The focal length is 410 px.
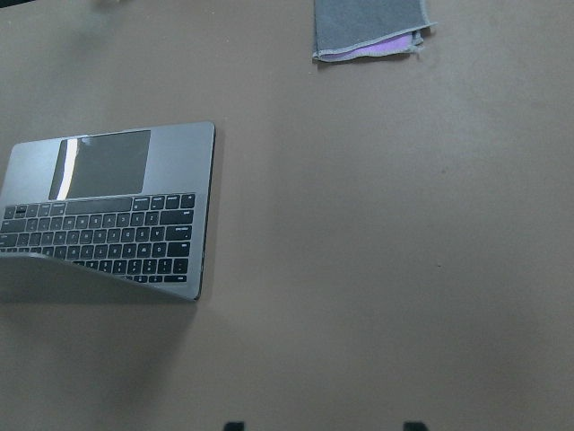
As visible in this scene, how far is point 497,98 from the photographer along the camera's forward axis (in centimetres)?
42.0

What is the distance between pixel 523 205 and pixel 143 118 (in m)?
0.447

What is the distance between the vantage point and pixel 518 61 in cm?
42.6

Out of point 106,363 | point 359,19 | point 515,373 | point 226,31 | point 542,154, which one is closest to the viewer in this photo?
point 515,373

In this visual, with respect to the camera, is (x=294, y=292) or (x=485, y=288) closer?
(x=485, y=288)

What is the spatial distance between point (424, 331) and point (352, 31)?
1.103 feet

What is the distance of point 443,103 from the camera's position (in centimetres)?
43.4

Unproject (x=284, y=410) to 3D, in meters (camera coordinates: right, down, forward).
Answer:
(-0.003, 0.182, 0.383)

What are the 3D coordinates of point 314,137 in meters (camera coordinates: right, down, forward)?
(0.029, -0.085, 0.461)

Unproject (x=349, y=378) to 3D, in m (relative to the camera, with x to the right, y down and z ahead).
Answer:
(0.056, 0.149, 0.377)

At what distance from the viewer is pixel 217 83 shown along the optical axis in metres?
0.520

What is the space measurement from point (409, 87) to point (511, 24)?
0.125 metres

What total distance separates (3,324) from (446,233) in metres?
0.515

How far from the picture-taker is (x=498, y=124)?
412mm

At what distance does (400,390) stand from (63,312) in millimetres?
379

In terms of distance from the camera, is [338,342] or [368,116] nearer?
[338,342]

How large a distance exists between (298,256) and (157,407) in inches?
8.13

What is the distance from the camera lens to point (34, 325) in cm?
48.3

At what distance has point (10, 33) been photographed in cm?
66.4

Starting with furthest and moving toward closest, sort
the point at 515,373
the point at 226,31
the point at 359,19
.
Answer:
1. the point at 226,31
2. the point at 359,19
3. the point at 515,373

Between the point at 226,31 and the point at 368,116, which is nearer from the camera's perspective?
the point at 368,116

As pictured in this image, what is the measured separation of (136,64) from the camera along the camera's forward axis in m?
0.567

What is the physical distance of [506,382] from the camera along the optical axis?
344 mm
